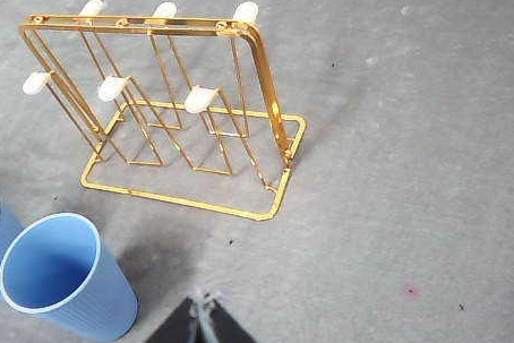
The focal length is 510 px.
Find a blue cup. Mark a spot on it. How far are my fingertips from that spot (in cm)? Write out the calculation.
Where the fingertips would meet: at (208, 332), depth ≈ 12.3 cm
Blue cup: at (61, 276), depth ≈ 45.0 cm
Forward = object depth - fingertip depth = 45.0 - 12.3 = 32.7 cm
Right of the fingertips ≈ -12.7 cm
Down from the fingertips ≈ 2.9 cm
Distance = sqrt(forward^2 + right^2 + down^2) = sqrt(32.7^2 + (-12.7)^2 + 2.9^2) = 35.2 cm
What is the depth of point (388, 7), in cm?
58.0
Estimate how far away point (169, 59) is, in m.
0.639
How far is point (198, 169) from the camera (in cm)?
52.9
